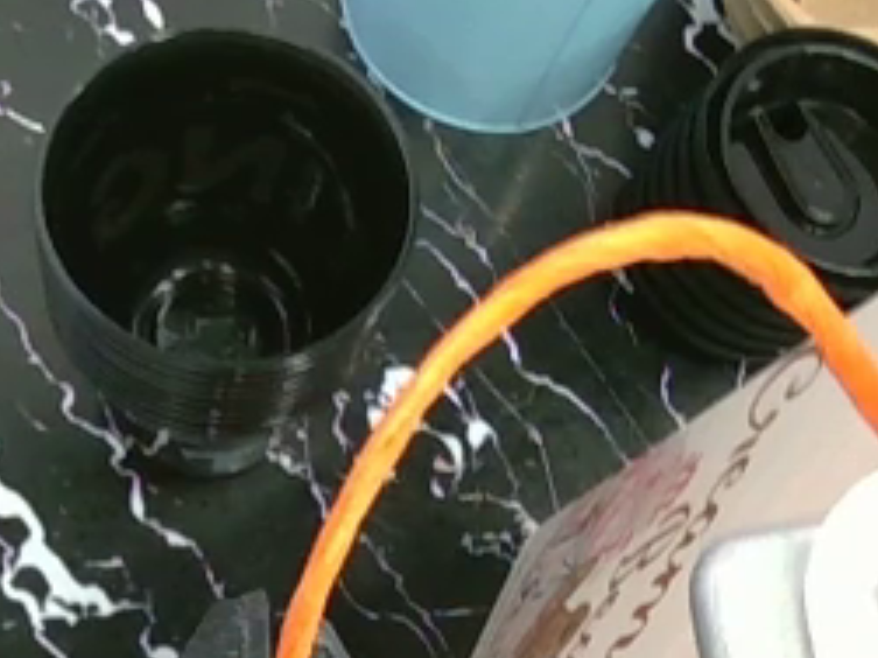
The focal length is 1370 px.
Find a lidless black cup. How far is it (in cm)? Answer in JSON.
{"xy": [222, 229], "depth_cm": 39.3}
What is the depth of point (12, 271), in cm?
44.9
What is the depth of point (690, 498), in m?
0.292
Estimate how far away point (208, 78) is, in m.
0.338
